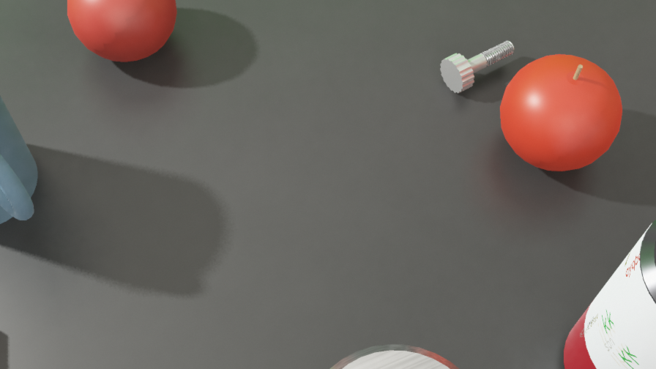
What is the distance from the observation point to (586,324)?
38.1cm

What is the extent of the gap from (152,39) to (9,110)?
4.02 inches

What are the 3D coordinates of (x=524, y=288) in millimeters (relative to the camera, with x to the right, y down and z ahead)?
(110, 59, 441)

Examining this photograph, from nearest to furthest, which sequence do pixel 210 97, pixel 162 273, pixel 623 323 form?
pixel 623 323 < pixel 162 273 < pixel 210 97

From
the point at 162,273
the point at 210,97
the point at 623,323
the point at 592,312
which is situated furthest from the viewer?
the point at 210,97

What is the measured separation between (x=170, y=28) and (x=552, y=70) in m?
0.238

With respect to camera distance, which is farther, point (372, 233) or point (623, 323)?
point (372, 233)

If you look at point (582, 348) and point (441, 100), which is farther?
point (441, 100)

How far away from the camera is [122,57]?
0.496m

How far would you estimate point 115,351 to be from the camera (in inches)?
16.38

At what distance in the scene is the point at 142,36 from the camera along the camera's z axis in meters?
0.485

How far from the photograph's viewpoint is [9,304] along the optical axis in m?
0.429

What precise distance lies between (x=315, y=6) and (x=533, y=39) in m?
0.153

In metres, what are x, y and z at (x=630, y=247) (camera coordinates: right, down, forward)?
(0.176, 0.037, 0.456)

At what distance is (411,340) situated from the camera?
1.388ft

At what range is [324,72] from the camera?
52.1 cm

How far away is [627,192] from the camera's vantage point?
476mm

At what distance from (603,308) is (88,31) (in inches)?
13.18

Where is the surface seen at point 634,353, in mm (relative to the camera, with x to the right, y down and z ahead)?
(132, 73, 339)

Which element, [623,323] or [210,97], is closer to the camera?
[623,323]

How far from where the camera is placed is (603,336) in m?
0.359

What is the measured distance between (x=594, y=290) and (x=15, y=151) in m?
0.333

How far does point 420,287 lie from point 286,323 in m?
0.078
